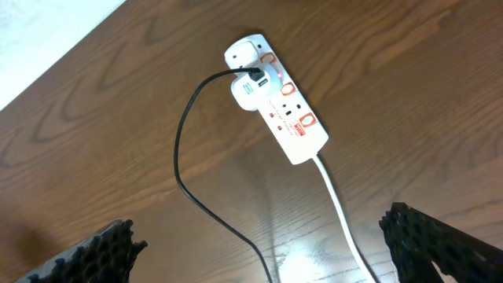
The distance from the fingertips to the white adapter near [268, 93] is 11.1 in.
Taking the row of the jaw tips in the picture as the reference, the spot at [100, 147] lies above it.
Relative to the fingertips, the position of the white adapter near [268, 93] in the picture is higher.
